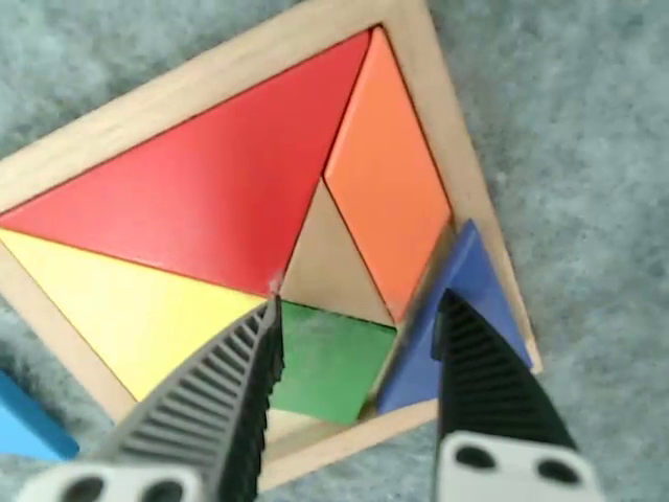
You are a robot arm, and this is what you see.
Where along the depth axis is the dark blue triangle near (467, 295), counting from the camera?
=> 0.126 m
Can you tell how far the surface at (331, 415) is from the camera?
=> 0.144 m
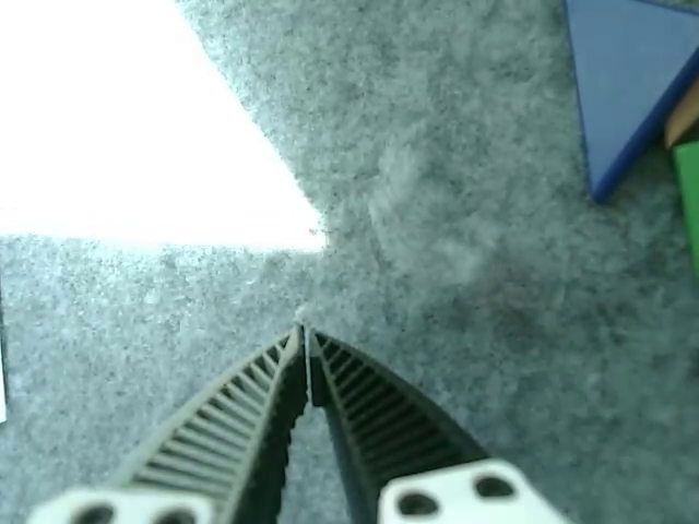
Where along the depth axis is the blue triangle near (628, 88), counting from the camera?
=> 0.120 m
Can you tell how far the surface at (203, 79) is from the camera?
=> 0.181 m
